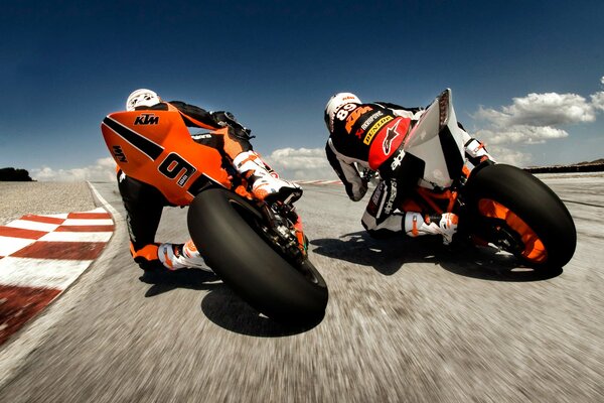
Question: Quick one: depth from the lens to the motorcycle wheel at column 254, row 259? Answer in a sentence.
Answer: In camera coordinates, the motorcycle wheel at column 254, row 259 has a depth of 1155 mm.

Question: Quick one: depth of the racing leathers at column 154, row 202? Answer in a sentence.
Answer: In camera coordinates, the racing leathers at column 154, row 202 has a depth of 1994 mm.

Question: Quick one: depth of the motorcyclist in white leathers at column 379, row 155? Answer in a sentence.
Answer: In camera coordinates, the motorcyclist in white leathers at column 379, row 155 has a depth of 2085 mm.

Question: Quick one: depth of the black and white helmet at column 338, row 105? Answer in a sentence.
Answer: In camera coordinates, the black and white helmet at column 338, row 105 has a depth of 2446 mm.

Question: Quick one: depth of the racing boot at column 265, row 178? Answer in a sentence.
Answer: In camera coordinates, the racing boot at column 265, row 178 has a depth of 1727 mm.

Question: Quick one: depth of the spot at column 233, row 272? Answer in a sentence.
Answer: In camera coordinates, the spot at column 233, row 272 has a depth of 1154 mm.

